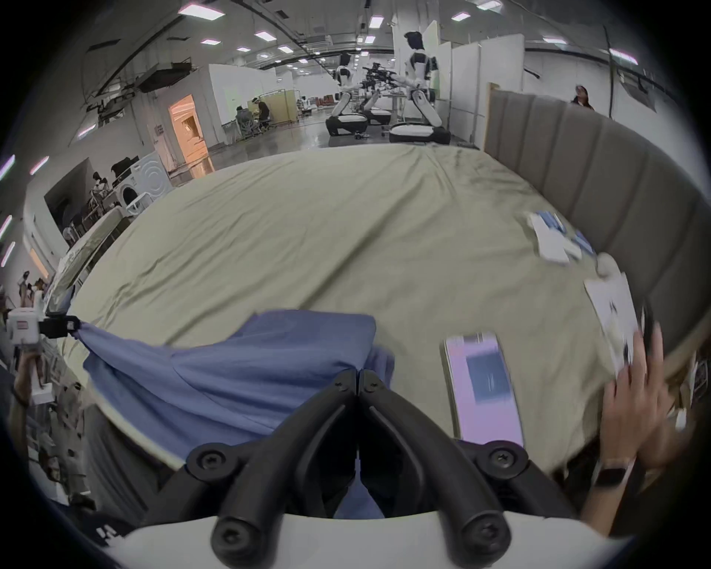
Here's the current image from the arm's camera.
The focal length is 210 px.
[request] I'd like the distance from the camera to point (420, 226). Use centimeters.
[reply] 36.3 centimeters.
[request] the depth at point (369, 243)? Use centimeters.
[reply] 33.8 centimeters.
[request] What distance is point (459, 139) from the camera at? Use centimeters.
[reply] 268.8 centimeters.
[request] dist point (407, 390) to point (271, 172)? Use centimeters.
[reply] 79.7 centimeters.
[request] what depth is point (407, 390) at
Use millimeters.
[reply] 190 millimeters.
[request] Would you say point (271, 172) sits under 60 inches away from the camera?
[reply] Yes.
